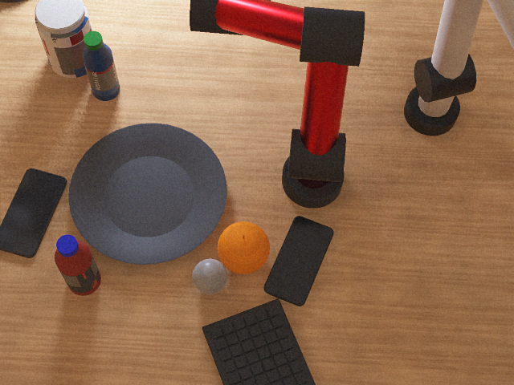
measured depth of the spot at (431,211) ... 4.6 feet
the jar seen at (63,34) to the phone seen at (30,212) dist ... 1.0 feet
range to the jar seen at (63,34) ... 4.6 feet
